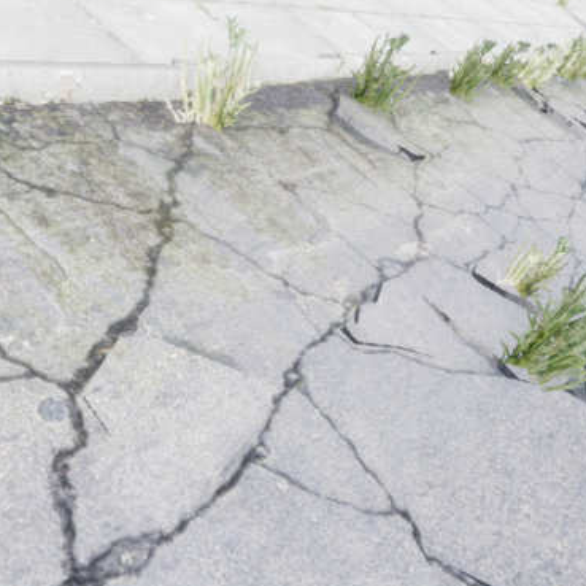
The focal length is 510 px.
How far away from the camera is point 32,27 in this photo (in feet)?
8.90

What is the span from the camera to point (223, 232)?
2154mm

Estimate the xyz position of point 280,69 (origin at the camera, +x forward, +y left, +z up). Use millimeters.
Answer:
(3340, 89, 1354)

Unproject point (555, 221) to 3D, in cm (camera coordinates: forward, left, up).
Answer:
(368, -178, 46)

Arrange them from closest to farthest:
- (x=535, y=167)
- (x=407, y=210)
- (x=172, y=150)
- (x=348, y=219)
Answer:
(x=172, y=150)
(x=348, y=219)
(x=407, y=210)
(x=535, y=167)

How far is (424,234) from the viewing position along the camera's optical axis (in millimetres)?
2830

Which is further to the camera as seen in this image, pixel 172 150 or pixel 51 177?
pixel 172 150

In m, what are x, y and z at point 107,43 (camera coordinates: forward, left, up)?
(2.91, 1.02, 1.34)

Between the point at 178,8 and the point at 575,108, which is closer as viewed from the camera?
the point at 178,8

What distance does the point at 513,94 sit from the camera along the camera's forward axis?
5602 millimetres

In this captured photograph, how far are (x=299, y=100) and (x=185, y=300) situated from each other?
2052 mm

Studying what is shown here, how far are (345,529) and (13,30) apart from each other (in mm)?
2773

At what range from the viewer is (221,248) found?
6.82ft

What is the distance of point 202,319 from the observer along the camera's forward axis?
1.76m

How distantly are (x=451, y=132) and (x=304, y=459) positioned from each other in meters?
3.10

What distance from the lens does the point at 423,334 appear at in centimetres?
216

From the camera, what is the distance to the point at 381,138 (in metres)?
3.22

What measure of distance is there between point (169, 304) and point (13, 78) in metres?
1.21

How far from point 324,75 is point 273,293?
2.31 meters

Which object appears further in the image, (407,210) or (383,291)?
(407,210)

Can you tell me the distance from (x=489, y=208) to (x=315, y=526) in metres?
2.62

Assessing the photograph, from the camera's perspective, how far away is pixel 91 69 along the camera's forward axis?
2.36 m

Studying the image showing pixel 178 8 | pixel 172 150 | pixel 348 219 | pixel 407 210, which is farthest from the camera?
pixel 178 8
